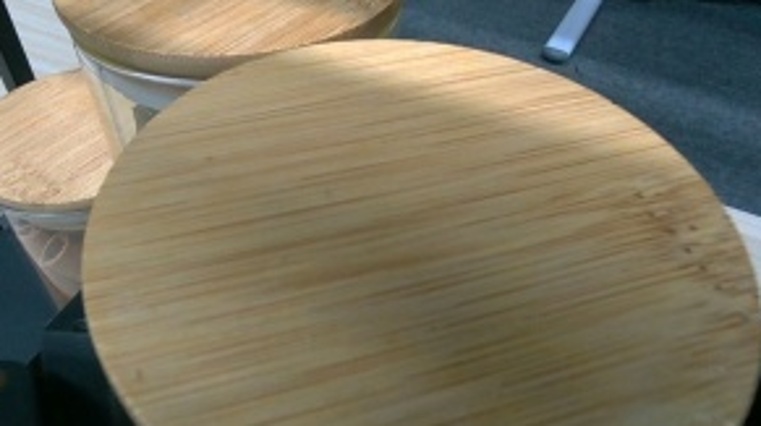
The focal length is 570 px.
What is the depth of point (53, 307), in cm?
23.7
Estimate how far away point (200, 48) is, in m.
0.086
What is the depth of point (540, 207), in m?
0.073
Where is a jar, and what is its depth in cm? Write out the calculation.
Location: (427, 294)
Edge pixels: (84, 290), (757, 290)
Apparent size = 757 - 84 = 673 px
Physical size ≈ 7.8 cm
Depth = focal length × physical size / apparent size = 570 × 7.8 / 673 = 6.6 cm
